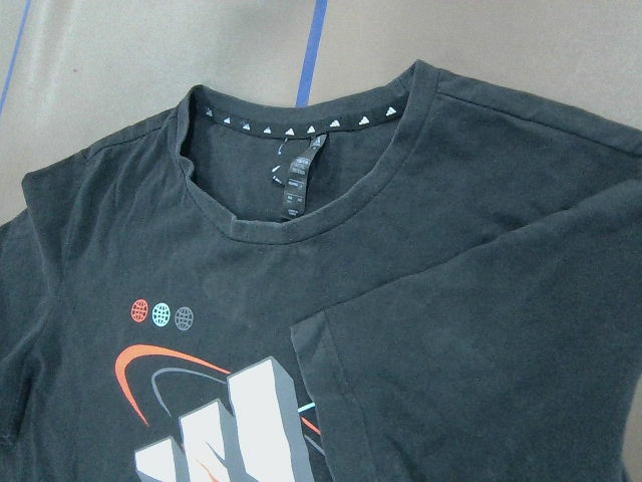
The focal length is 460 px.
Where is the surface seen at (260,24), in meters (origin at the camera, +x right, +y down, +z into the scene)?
(-0.049, -0.171, 0.369)

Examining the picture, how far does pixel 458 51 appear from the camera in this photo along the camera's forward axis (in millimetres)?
291

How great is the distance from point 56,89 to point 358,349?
41.9 cm

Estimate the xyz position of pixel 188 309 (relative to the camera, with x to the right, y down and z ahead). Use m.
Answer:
(-0.100, 0.052, 0.344)

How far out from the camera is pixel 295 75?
0.34m

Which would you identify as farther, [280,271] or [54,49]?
[54,49]

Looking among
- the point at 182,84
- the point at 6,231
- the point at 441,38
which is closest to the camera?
the point at 441,38

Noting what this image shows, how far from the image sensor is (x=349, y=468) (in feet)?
0.79

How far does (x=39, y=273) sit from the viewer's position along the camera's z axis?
0.43 meters

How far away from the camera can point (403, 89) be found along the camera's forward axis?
0.30 meters

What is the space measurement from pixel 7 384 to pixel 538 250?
43.3cm

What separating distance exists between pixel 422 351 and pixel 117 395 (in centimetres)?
24.2

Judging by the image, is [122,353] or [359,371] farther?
[122,353]

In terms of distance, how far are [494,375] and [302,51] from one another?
0.844 ft

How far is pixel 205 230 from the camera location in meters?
0.35

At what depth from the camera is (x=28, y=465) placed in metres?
0.39

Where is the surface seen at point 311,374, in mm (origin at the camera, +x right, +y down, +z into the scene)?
(-6, 81, 280)

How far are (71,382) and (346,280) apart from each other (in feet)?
0.84

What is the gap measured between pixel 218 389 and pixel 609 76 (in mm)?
306

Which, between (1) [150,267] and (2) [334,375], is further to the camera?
(1) [150,267]

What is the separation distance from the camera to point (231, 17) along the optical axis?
1.263 ft

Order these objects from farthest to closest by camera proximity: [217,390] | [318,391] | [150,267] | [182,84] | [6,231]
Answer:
1. [6,231]
2. [182,84]
3. [150,267]
4. [217,390]
5. [318,391]

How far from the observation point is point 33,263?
1.436 ft
